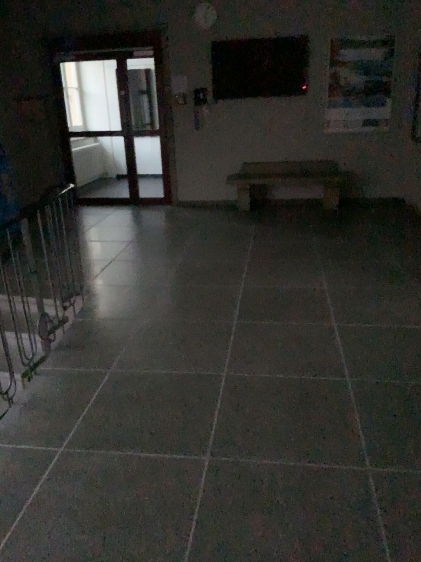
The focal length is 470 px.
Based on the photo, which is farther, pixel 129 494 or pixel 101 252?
pixel 101 252

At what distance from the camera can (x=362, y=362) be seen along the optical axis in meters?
2.74

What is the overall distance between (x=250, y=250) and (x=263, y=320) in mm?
1614

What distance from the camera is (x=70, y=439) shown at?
2.23 m

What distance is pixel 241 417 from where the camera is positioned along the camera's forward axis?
7.62ft

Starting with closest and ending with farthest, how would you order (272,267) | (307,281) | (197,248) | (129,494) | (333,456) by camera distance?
(129,494) < (333,456) < (307,281) < (272,267) < (197,248)

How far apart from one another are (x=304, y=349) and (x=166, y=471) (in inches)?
49.1

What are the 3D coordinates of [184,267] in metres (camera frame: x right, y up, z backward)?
(-0.24, 0.07, -4.41)

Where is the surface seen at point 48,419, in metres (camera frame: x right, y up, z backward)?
(-0.82, -0.73, -2.38)

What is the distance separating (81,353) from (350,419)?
168 cm

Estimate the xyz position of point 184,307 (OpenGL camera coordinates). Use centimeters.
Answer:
(-19, -25, -359)

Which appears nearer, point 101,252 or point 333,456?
point 333,456

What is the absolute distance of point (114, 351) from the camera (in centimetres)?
301

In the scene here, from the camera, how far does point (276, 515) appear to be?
1770 millimetres

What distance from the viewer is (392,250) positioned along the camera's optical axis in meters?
4.59

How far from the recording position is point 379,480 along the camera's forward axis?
191cm

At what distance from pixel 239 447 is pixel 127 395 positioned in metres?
0.73

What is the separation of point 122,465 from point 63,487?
0.25 metres

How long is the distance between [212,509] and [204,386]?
83cm

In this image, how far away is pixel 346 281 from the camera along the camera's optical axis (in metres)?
3.91

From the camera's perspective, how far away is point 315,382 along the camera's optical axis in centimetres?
257

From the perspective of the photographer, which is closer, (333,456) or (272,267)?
(333,456)

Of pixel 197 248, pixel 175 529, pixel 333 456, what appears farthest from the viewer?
pixel 197 248
